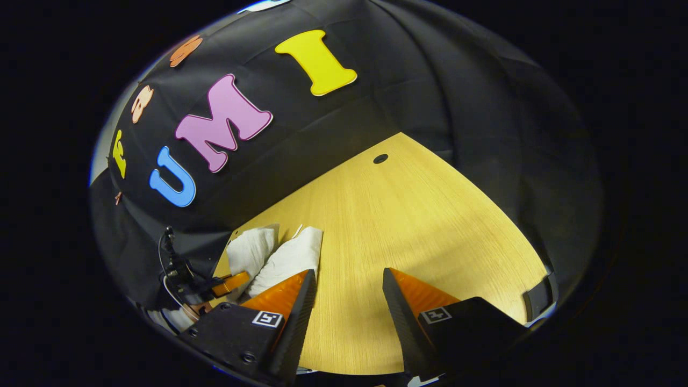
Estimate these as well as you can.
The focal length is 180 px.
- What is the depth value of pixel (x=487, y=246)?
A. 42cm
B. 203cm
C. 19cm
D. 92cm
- C
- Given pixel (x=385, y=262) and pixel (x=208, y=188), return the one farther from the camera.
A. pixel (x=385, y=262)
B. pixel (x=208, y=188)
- B
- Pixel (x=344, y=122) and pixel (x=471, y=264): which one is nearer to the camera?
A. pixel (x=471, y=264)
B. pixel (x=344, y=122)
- A
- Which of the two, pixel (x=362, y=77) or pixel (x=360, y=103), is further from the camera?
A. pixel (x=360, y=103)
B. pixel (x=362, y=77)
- A
